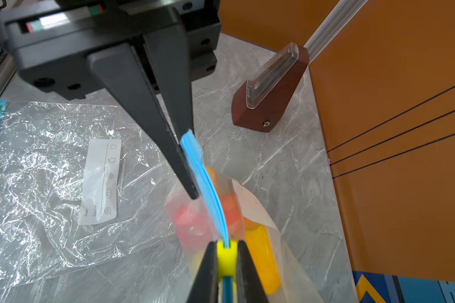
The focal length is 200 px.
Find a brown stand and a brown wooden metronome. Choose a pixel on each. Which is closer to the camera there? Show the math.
Brown stand: pixel (260, 119), depth ≈ 47.2 cm
Brown wooden metronome: pixel (260, 101), depth ≈ 42.8 cm
Compare the depths: 42.8 < 47.2
Answer: brown wooden metronome
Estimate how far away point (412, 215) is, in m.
0.382
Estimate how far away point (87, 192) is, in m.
0.333
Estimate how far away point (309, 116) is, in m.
0.600
